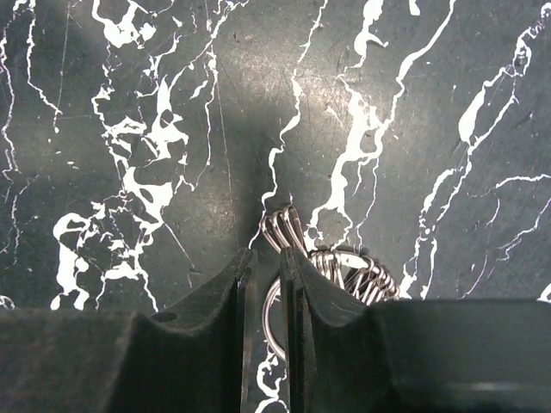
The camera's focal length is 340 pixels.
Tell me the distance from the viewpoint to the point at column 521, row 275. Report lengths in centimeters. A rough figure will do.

20 cm

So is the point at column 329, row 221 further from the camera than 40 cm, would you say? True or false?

False

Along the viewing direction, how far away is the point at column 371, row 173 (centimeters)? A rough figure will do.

18 cm

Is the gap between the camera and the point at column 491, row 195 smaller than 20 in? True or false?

True

